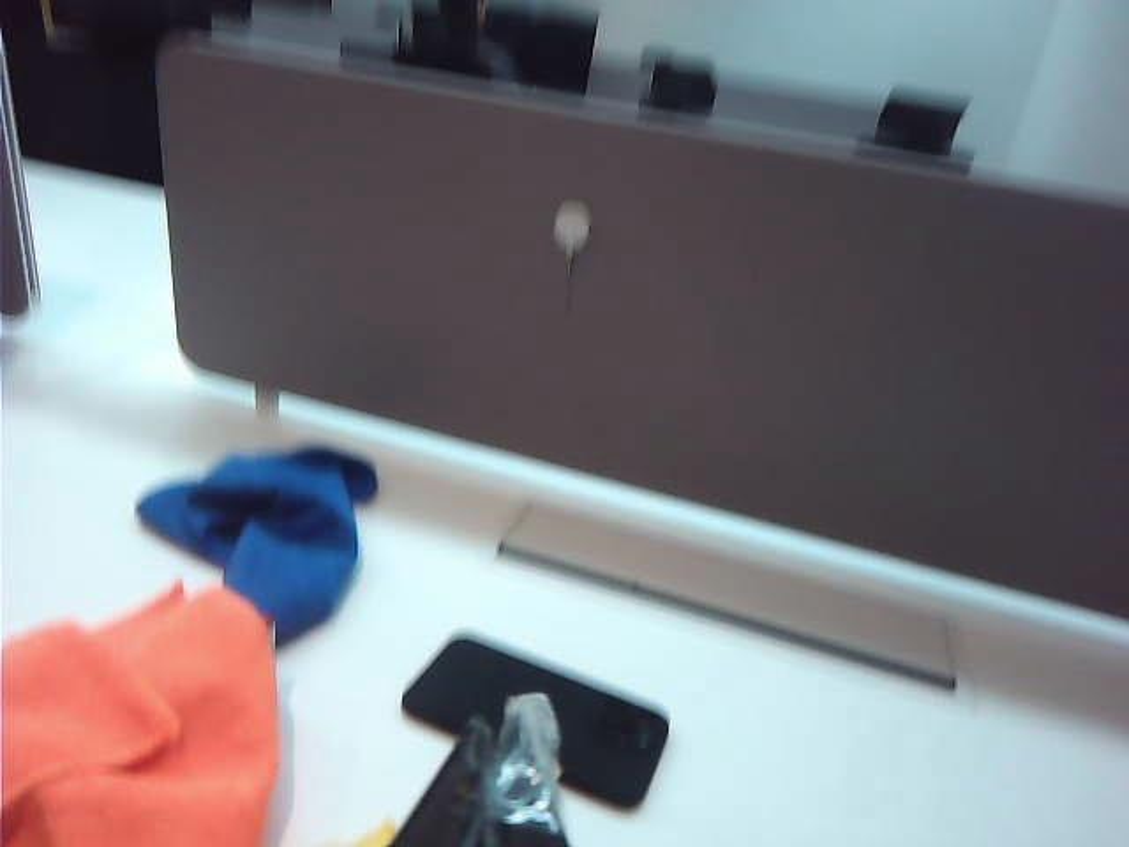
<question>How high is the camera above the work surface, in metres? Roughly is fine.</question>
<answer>0.39</answer>
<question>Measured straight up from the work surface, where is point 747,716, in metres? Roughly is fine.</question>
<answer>0.00</answer>
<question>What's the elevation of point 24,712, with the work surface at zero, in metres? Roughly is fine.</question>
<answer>0.06</answer>
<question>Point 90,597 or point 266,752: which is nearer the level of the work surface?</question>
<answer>point 90,597</answer>
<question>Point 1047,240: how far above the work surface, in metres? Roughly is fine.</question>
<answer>0.32</answer>
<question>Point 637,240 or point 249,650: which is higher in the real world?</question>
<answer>point 637,240</answer>
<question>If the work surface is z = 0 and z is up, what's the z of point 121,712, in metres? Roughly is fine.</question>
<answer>0.06</answer>
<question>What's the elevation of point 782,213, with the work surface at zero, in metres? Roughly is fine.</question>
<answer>0.30</answer>
